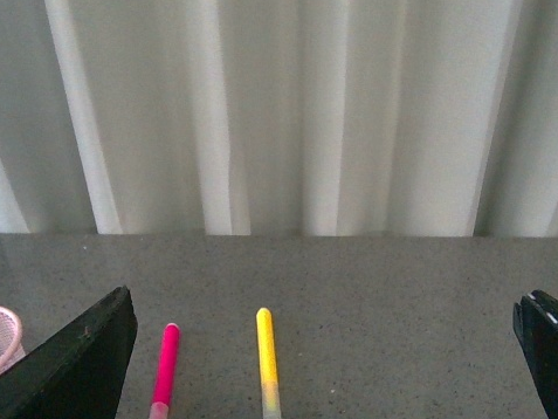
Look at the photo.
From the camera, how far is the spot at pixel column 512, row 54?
53.4cm.
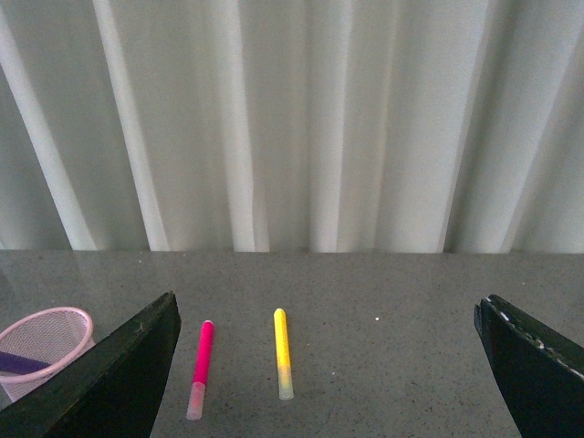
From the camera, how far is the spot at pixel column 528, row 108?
51.9cm.
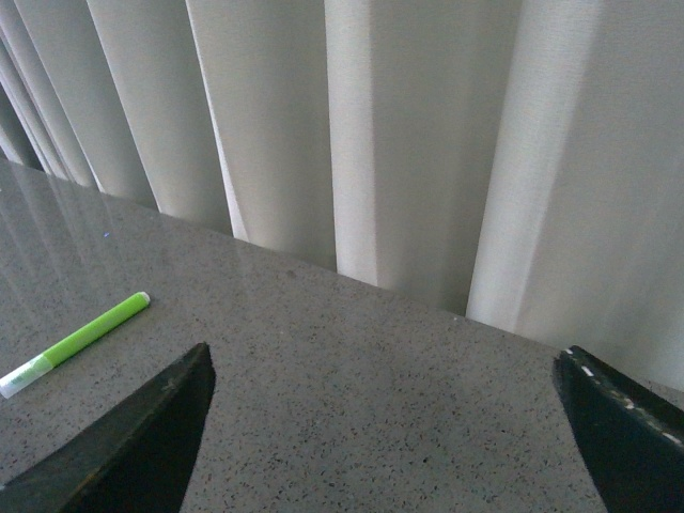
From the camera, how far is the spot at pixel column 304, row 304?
41.9cm.
